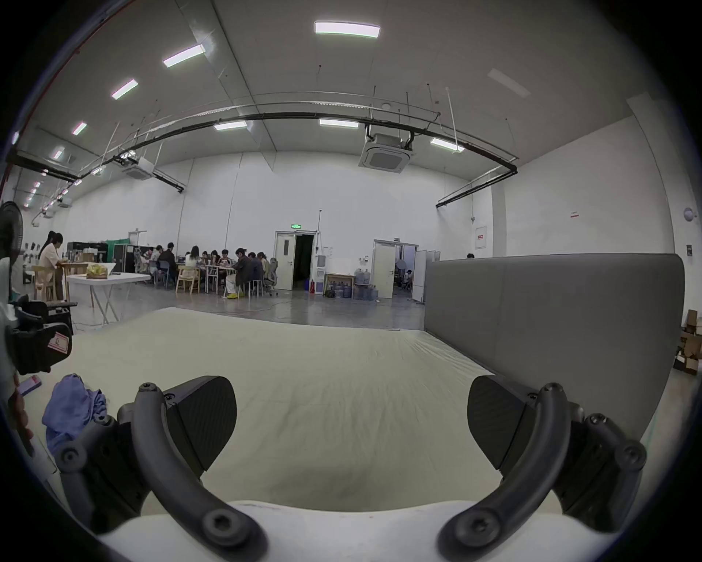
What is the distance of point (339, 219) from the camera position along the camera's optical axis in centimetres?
731.4

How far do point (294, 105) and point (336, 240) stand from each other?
467.5 cm

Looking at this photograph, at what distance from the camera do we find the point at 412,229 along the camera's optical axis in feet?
25.134

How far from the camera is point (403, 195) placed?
7535 millimetres

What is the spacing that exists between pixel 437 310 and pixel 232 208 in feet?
26.193

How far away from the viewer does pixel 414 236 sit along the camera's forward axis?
7.681 meters

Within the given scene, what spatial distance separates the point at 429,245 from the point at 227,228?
7.768m

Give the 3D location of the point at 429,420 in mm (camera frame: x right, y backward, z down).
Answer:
(212, -459, 378)

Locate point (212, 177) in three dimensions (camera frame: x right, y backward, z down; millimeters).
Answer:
(-5526, -6483, -4156)

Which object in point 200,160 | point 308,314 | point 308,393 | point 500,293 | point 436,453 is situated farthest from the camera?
point 200,160

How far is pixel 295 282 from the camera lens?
7.816 meters

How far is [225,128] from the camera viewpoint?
4622mm

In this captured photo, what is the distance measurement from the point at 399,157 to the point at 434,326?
3808 mm

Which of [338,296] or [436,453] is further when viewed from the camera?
[338,296]

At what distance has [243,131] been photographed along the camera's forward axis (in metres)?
5.245

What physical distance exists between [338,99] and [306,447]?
6.274 meters

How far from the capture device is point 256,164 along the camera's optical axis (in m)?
6.749

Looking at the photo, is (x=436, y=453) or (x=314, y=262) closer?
(x=436, y=453)

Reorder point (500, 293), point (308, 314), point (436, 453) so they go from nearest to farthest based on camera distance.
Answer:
1. point (436, 453)
2. point (500, 293)
3. point (308, 314)

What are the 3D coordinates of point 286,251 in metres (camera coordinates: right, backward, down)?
(-2.307, -7.229, -1.089)

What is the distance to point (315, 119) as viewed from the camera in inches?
200.56

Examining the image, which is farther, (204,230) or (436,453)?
(204,230)

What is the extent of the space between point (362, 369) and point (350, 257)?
676.1 cm
